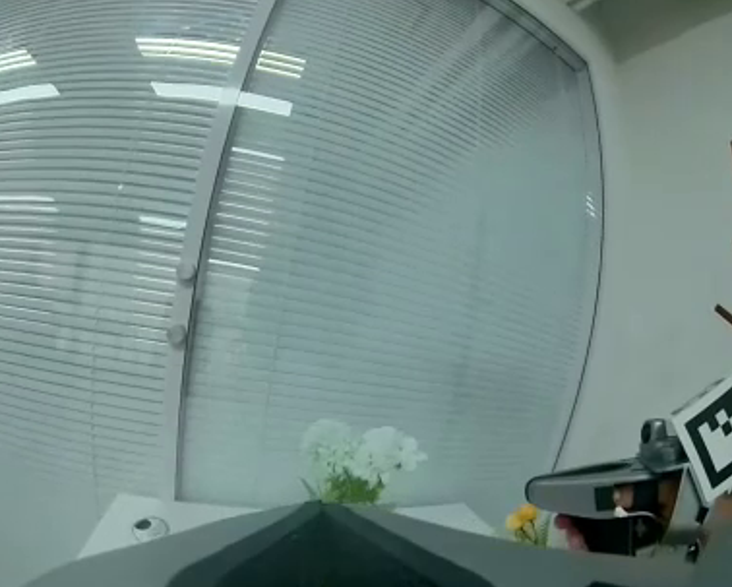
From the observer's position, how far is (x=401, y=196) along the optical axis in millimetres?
617

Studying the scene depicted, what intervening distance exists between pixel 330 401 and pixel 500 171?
69.6 cm

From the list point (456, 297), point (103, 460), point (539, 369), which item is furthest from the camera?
point (539, 369)

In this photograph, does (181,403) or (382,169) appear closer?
(181,403)

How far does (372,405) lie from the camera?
1.845 feet

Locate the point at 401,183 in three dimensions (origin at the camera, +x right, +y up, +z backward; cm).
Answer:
(7.6, 23.1, -62.0)

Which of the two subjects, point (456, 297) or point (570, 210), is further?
point (570, 210)

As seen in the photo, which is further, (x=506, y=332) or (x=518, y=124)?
(x=518, y=124)

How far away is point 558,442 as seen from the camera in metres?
0.80

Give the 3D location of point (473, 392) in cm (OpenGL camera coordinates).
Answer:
(26.2, -22.5, -65.9)

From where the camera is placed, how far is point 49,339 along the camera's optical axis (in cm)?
34.2

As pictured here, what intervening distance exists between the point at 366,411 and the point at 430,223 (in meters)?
0.42

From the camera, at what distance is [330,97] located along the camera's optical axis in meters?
0.57

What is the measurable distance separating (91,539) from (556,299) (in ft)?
3.83

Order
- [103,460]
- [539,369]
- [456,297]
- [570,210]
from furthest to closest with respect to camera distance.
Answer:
1. [570,210]
2. [539,369]
3. [456,297]
4. [103,460]

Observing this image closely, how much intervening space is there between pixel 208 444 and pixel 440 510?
21.99 inches

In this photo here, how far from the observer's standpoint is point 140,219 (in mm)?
424

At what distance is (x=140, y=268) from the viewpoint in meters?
0.42

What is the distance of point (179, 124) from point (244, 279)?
0.32 meters

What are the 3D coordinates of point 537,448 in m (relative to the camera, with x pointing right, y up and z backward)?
(0.536, -0.437, -0.754)

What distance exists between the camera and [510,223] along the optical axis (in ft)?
2.40

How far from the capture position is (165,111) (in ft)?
1.46

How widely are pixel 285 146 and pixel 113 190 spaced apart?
1.059 feet
